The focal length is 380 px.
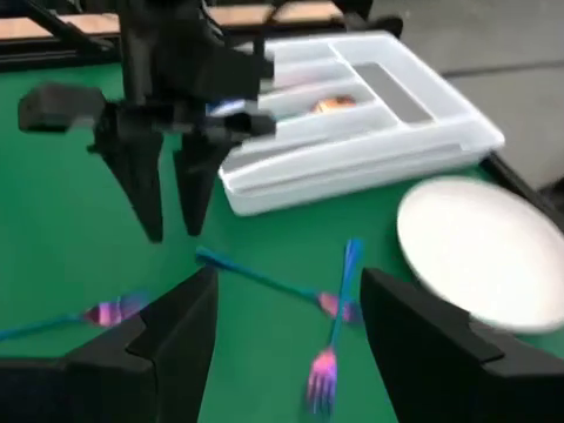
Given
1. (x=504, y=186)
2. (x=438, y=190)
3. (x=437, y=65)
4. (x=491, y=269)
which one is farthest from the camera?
(x=437, y=65)

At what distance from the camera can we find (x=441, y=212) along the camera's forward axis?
47.0 cm

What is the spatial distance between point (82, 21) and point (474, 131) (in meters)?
0.684

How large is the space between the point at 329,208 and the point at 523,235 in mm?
225

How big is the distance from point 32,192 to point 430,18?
10.754ft

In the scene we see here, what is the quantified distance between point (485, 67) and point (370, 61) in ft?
7.685

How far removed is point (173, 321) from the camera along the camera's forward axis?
2.72 inches

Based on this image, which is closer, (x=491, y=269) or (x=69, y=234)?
(x=69, y=234)

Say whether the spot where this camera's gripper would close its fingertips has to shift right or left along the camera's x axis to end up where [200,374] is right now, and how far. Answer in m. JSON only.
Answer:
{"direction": "left", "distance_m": 0.021}

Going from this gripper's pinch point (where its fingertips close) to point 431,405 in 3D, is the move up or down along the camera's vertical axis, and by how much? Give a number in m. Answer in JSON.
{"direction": "down", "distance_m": 0.018}

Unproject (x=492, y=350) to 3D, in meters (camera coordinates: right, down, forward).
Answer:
(0.034, 0.023, 0.064)

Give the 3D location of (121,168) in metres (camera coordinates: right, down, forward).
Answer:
(-0.110, -0.029, 0.254)

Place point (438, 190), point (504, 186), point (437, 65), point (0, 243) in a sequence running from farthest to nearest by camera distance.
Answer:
point (437, 65)
point (504, 186)
point (438, 190)
point (0, 243)

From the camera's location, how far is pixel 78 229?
0.394m

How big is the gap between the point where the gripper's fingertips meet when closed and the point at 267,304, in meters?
0.273

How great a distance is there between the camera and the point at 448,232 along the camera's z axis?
18.02 inches

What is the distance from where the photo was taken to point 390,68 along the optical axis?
2.209ft

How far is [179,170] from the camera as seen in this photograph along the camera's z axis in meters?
0.297

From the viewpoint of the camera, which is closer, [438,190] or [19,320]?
[19,320]

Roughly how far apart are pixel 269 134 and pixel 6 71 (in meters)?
0.502

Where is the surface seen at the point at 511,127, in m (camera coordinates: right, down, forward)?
(1.260, -0.463, 2.182)

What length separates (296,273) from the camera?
40.1 centimetres

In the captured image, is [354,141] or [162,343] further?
[354,141]

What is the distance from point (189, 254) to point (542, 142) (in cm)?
231.8

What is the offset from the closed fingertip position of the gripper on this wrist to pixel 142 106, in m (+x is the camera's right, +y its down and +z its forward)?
(-0.093, -0.087, 0.131)

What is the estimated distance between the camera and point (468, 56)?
2653 millimetres

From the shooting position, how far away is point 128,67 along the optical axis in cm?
24.4
